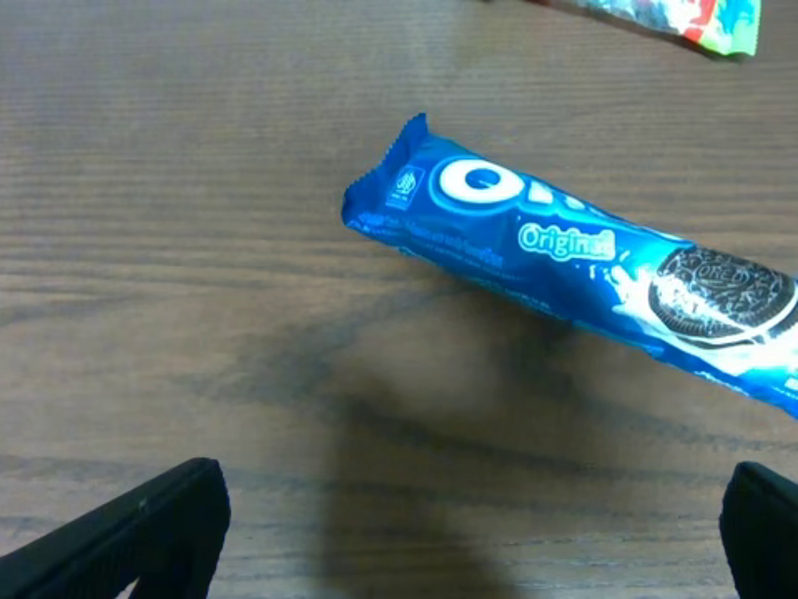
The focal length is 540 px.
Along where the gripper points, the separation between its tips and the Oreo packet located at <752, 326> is 7.5 cm.
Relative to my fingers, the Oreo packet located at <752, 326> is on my right.
